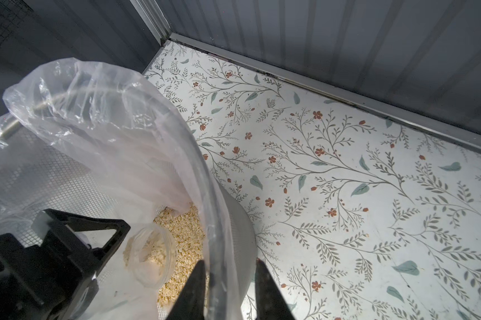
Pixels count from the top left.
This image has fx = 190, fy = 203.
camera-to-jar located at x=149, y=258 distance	33 centimetres
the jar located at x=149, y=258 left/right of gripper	left
